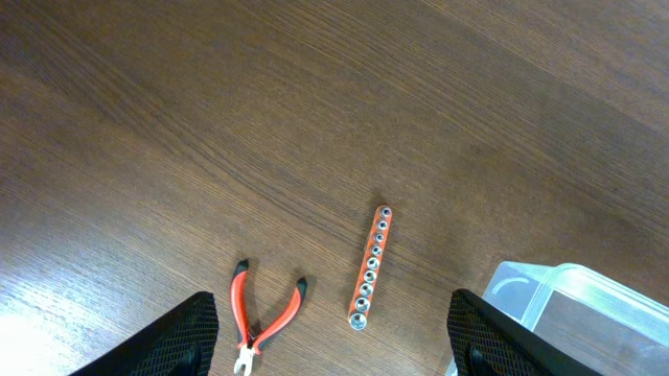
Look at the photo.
Not the pixel distance, the real one: how far is the spot at x=254, y=26 from the spot at x=527, y=150? Answer in inches. 13 inches.
the depth at the spot at x=482, y=273? Answer in inches. 14 inches.
Need depth of the spot at x=81, y=130 from the camera. Answer in inches. 14 inches.
What's the z-distance of the spot at x=254, y=26 from the camera? Answer in inches. 14 inches.
Along the viewing direction, how far away is the spot at x=191, y=249? Answer in inches. 13 inches.
